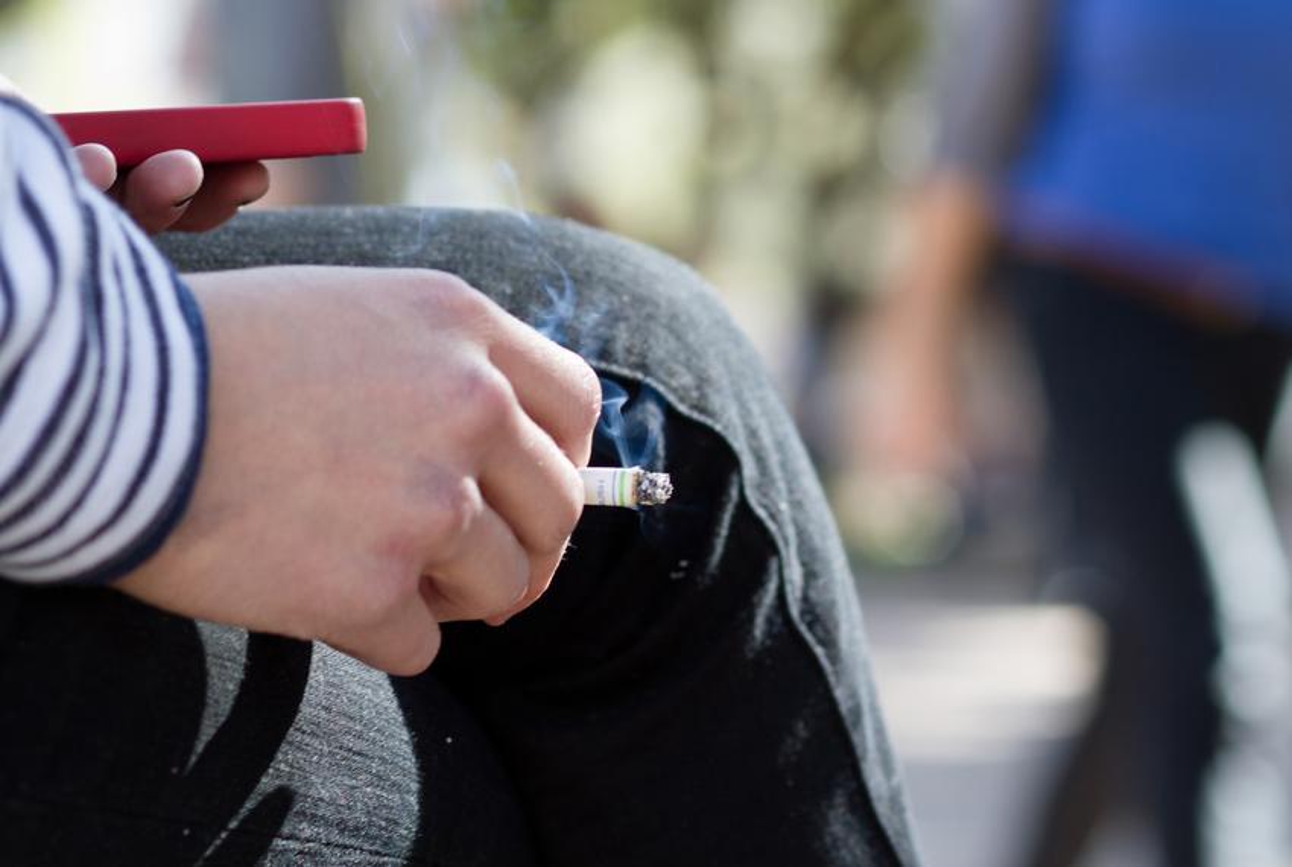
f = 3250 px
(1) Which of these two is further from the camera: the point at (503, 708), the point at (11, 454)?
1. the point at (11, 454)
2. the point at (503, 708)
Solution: 2
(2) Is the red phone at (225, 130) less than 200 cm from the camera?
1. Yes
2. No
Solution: 1
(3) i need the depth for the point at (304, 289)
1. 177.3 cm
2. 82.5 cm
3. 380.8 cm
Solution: 2
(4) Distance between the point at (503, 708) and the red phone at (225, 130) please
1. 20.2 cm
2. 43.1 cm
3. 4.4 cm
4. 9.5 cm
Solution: 1
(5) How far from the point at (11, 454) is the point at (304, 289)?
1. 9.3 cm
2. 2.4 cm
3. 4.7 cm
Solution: 1
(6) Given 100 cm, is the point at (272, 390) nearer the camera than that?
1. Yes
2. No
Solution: 1
